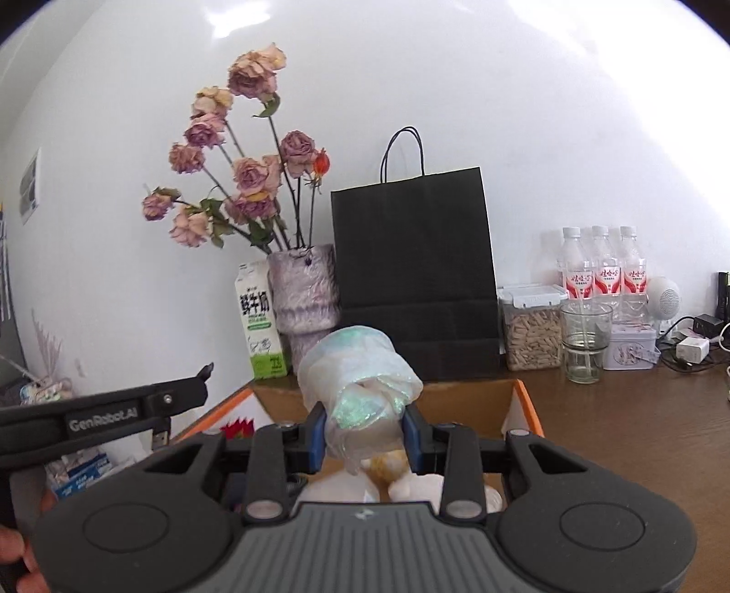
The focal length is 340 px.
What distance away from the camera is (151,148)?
0.73m

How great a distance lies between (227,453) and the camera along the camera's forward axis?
84 millimetres

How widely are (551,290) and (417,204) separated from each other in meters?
0.26

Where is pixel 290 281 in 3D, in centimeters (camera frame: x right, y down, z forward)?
(-13.2, -8.3, 57.7)

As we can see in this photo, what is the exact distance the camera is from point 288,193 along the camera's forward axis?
56.2 cm

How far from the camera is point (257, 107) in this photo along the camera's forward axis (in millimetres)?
627

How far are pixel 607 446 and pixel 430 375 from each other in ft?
1.04

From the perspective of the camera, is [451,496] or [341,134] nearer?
[451,496]

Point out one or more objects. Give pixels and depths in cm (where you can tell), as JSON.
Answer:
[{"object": "plastic bag", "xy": [359, 383], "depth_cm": 12.8}, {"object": "open box", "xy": [524, 401], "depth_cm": 28.9}, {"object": "vase", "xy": [307, 292], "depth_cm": 58.0}, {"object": "glass", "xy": [585, 340]}]

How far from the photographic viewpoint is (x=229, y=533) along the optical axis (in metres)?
0.05

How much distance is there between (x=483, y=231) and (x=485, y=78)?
342 millimetres

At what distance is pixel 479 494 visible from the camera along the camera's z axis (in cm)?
6.0

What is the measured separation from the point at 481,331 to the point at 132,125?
3.781ft

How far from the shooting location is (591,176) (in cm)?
48.3

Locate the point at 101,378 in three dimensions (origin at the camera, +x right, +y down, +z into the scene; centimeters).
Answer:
(-109.9, 20.6, 108.0)

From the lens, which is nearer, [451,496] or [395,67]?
[451,496]

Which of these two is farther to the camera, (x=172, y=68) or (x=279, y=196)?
(x=172, y=68)

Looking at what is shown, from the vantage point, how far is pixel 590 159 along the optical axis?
475 millimetres
